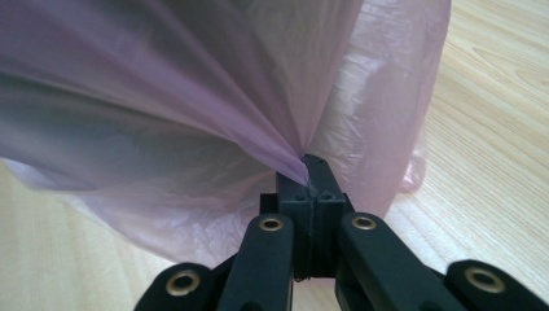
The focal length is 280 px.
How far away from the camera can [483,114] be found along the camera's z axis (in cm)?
21.2

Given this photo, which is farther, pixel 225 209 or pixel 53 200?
pixel 53 200

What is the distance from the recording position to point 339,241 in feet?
0.238

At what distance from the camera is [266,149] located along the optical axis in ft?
0.382

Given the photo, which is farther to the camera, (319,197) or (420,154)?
(420,154)

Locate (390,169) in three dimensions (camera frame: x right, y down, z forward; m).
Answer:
(0.072, 0.008, 0.173)

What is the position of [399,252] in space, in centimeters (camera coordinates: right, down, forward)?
(2.7, 2.1, 6.0)

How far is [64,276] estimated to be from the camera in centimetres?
18.2

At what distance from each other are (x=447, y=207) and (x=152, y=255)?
192 millimetres

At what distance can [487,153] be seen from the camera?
0.635 feet

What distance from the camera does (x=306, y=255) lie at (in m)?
0.081

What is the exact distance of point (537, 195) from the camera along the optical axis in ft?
0.573

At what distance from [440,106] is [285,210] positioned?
197 mm

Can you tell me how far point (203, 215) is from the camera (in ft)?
0.569

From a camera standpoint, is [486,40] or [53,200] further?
[486,40]

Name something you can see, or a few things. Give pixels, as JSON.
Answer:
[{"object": "bag", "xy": [212, 117]}]

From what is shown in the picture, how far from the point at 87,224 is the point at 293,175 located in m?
0.179

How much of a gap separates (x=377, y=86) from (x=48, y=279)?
23.9cm
